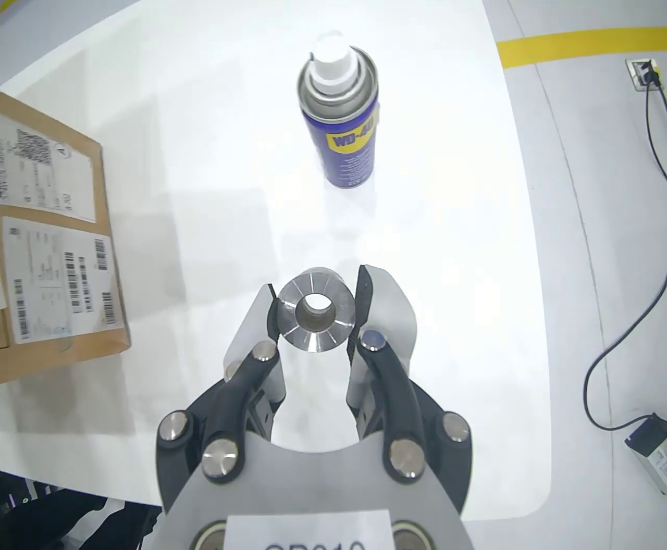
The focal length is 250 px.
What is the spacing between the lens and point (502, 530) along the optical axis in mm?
642

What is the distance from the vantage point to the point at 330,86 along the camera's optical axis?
11.7 cm

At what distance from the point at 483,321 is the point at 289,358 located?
0.547 ft

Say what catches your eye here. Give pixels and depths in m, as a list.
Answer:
- spray can (341, 114): 0.129 m
- short metal tube (315, 339): 0.107 m

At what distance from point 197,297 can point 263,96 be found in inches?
8.06

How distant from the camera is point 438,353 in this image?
207 mm

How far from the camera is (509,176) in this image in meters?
0.200

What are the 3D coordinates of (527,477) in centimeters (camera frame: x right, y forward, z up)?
(16.1, 18.9, -16.7)

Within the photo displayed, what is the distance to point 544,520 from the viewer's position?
2.031 ft

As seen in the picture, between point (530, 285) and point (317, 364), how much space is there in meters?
0.187

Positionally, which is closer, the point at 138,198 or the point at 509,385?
the point at 509,385

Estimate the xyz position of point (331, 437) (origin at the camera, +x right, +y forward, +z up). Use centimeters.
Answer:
(0.3, 22.2, -14.8)

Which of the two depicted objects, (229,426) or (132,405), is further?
(132,405)

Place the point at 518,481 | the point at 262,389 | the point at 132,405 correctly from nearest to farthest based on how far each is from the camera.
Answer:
the point at 262,389
the point at 518,481
the point at 132,405

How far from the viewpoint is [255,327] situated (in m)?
0.099

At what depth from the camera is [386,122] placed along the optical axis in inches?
8.57

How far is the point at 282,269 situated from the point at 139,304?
158mm

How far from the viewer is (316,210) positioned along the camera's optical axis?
22.6 centimetres
